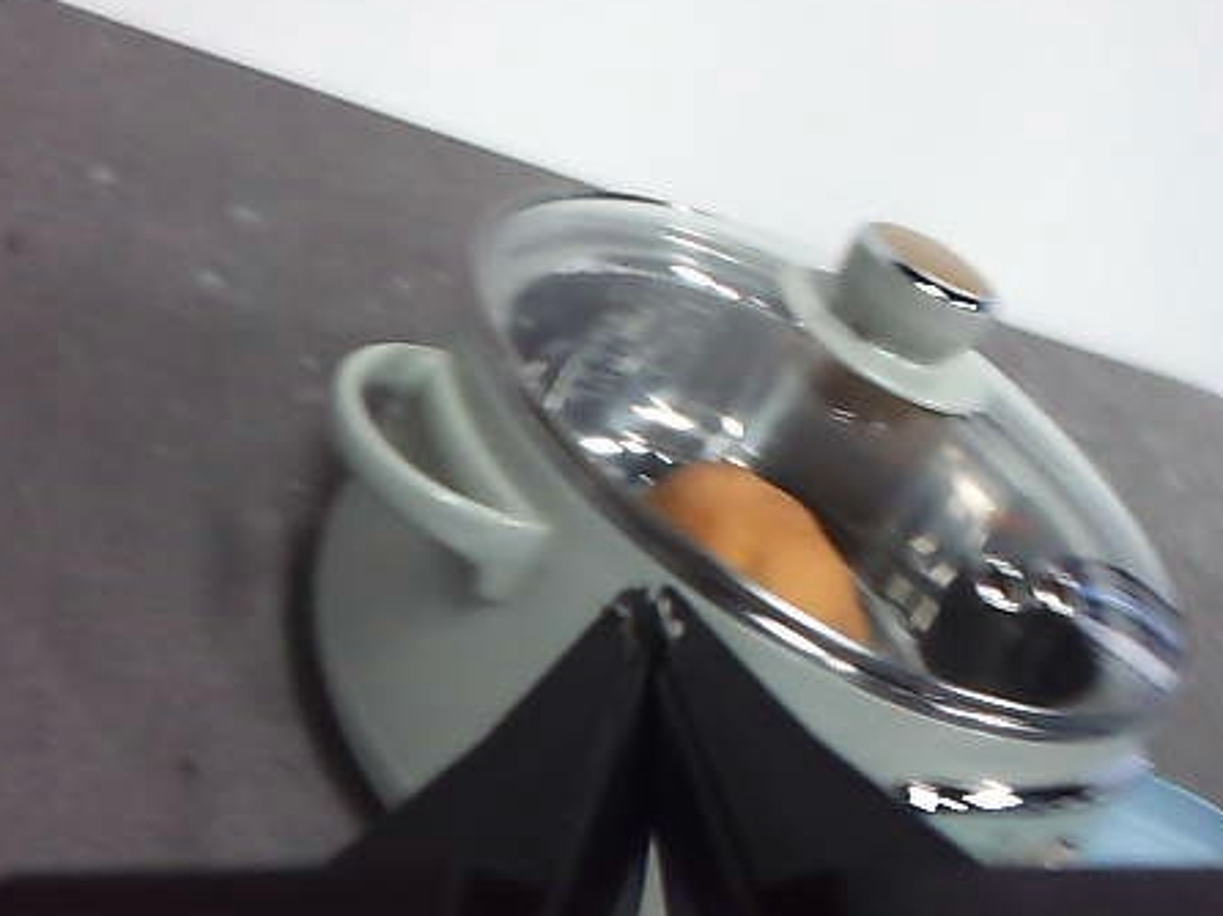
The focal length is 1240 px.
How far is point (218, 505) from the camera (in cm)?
42.8
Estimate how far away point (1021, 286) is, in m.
1.07
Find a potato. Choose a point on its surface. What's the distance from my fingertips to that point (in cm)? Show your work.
Where the fingertips would meet: at (647, 628), depth: about 13.3 cm
Potato: at (760, 541), depth: about 36.3 cm
Ahead = object depth - fingertip depth = 36.3 - 13.3 = 23.0 cm
Right of the fingertips: about 3.3 cm
Down from the fingertips: about 2.1 cm
Distance = sqrt(ahead^2 + right^2 + down^2) = sqrt(23.0^2 + 3.3^2 + 2.1^2) = 23.3 cm
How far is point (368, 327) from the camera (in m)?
0.58
